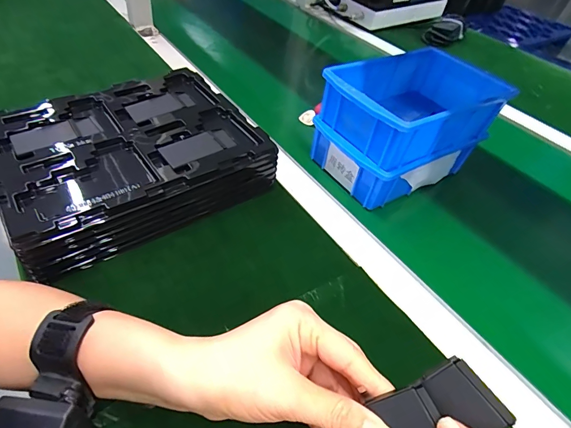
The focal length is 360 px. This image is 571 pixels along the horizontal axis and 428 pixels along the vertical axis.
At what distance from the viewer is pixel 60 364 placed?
0.699 feet

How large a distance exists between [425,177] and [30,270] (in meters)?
0.438

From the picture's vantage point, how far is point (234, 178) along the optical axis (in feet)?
1.284

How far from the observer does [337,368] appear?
21.0 centimetres

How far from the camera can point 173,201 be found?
352mm

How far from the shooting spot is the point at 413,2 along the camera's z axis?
0.863m

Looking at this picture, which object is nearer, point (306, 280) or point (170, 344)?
point (170, 344)

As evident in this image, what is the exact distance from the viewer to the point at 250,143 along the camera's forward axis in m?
0.406

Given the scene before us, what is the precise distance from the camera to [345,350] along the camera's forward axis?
0.210 metres

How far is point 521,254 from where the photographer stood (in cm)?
47.4

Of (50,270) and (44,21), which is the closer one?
(50,270)

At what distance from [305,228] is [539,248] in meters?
0.294

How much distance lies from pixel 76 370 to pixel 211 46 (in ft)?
2.091

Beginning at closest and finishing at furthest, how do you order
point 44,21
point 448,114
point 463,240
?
point 448,114, point 463,240, point 44,21

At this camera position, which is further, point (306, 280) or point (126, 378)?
point (306, 280)

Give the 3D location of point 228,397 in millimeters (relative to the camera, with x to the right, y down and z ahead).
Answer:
(-30, 97, 189)

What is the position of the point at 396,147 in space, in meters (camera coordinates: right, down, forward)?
(0.113, -0.069, 0.386)

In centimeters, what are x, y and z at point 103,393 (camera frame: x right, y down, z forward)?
(-12.1, 11.9, 22.9)

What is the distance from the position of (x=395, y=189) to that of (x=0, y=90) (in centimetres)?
60.3

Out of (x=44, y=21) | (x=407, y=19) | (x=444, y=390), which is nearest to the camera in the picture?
(x=444, y=390)

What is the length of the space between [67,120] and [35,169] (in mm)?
79

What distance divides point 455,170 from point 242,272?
0.338 m

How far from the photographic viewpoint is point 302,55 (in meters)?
0.996
